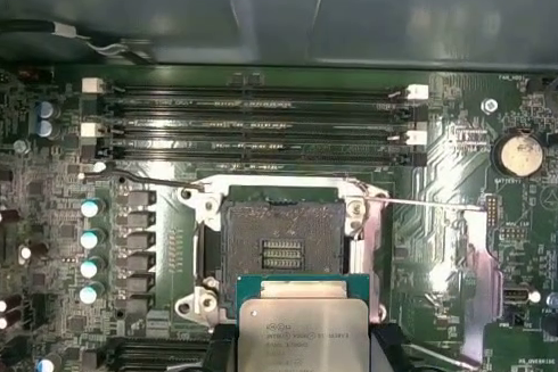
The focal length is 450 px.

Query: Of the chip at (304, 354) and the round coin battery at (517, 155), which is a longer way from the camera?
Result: round coin battery
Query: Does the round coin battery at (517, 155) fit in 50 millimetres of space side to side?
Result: yes
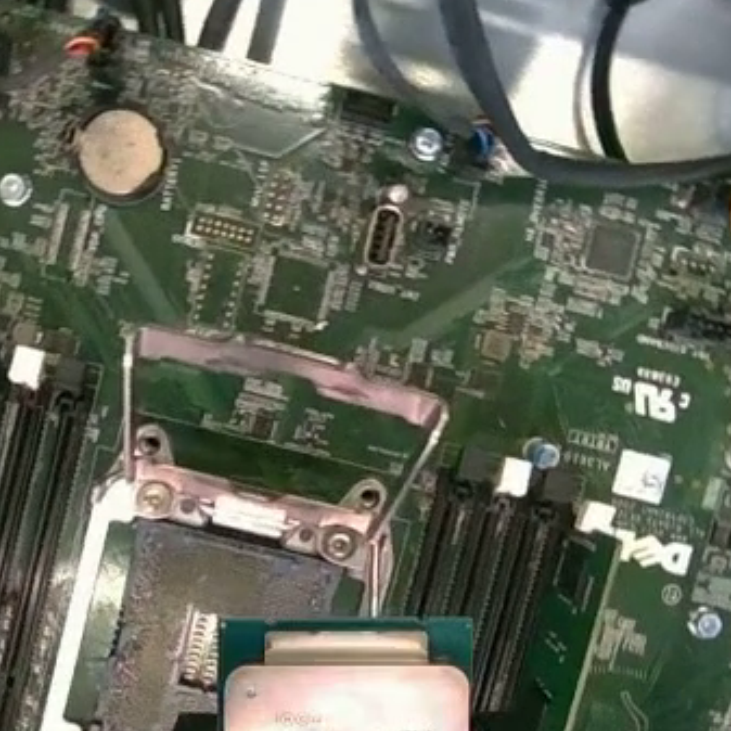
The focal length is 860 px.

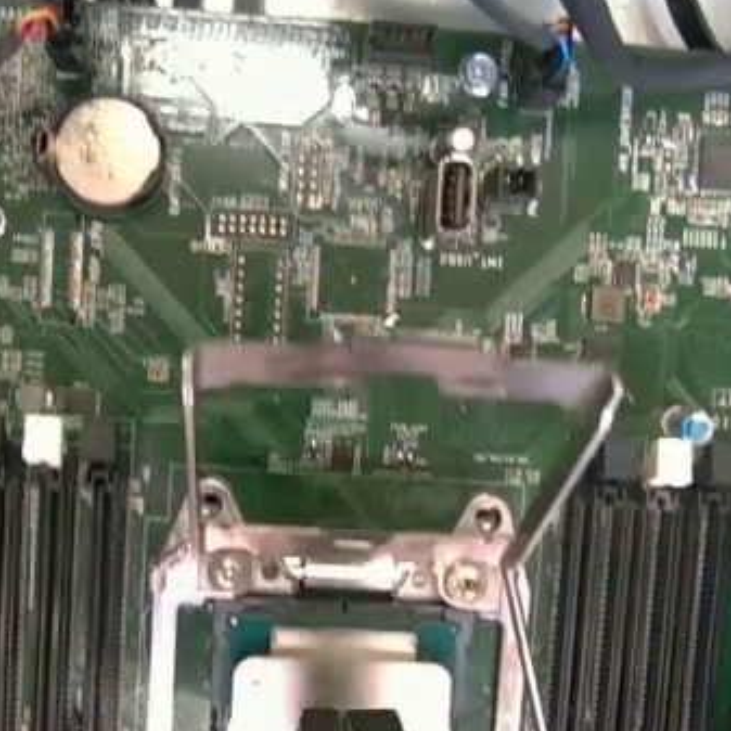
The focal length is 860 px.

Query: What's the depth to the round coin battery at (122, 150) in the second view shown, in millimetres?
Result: 205
